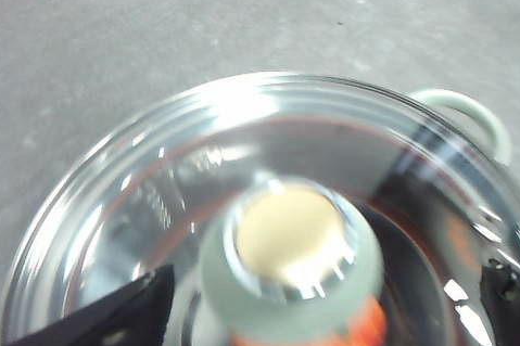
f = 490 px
1. Taking the lid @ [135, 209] as reference, does the pot handle lie to the right or left of it in the picture?
right
2. If the lid were slid to the pot handle, which way would it move in the image, down or up?
up
